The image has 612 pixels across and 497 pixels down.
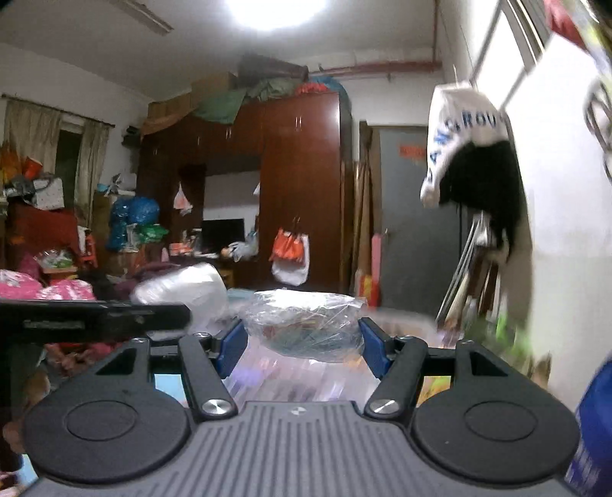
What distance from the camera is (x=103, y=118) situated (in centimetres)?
282.4

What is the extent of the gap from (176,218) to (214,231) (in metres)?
0.49

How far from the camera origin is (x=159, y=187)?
308.5 centimetres

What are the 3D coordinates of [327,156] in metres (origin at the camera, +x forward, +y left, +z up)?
(2.388, -0.223, 0.867)

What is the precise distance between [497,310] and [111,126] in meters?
4.53

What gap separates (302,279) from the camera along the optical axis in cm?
243.0

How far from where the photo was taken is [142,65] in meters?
2.59

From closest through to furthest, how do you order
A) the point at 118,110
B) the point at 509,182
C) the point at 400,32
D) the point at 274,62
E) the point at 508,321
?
the point at 508,321, the point at 509,182, the point at 400,32, the point at 274,62, the point at 118,110

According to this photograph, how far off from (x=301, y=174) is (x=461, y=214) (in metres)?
1.53

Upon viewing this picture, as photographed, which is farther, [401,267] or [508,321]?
[401,267]

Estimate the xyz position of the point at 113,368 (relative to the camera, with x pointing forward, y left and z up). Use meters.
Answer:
(0.069, 0.058, -0.034)

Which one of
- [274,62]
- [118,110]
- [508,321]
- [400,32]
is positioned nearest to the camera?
[508,321]

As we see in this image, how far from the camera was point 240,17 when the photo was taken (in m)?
2.02

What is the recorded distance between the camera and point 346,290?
251.5 centimetres

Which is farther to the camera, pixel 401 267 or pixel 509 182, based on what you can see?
pixel 401 267

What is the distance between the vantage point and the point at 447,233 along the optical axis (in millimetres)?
2390

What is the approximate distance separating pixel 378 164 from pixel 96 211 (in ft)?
11.10

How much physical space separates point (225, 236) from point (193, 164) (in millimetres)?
901

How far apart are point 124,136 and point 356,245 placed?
3437 mm

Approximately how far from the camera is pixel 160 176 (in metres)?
3.08

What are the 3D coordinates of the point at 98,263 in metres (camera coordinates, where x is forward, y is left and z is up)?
(2.917, 2.564, -0.094)

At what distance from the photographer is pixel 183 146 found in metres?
2.93

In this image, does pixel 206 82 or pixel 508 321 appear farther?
pixel 206 82
